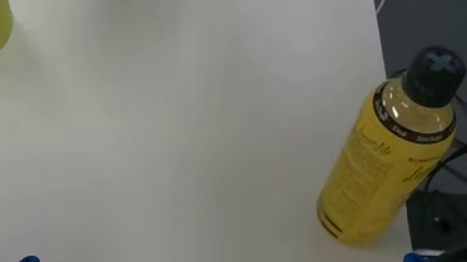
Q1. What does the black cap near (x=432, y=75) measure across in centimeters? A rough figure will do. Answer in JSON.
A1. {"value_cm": 3}

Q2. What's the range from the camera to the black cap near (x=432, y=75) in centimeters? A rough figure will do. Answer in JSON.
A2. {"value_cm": 28}

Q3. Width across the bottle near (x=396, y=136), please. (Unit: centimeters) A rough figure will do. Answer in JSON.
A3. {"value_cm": 6}

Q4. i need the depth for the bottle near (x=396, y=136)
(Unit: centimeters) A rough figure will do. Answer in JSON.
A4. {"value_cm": 31}

